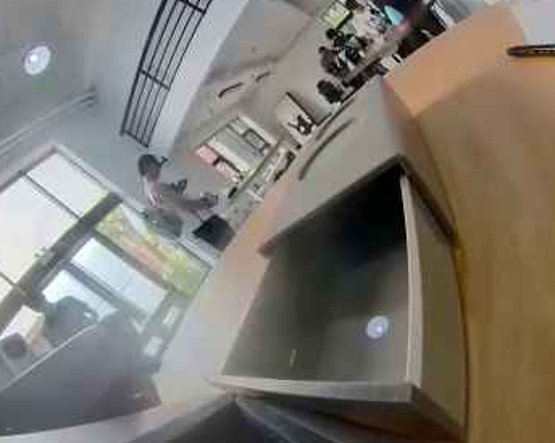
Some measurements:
Say the depth of pixel column 197, row 55.
3.90 m
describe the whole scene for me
The view is tilted, with a small grey drawer unit sitting open on a light brown tabletop in the foreground and a pen near the upper right edge. Behind it is a bright room with white walls and large windows, where a person in a dark cap is on the left. More people are gathered around a table at the top of the view.
Hey, which is nearer the camera, pixel column 160, row 266 or the drawer at column 352, row 305?
The drawer at column 352, row 305
Which object lies further away from the lens, pixel column 112, row 234 or pixel column 396, row 392?
Pixel column 112, row 234
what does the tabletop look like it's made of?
It looks like wood, or a wood-look laminate, with a light brown finish.
The drawer at column 352, row 305 from pixel column 112, row 234, distance?
5.24 m
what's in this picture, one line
A tilted close view of an open grey drawer on a wooden-looking table, with a bright room and several people in the background.
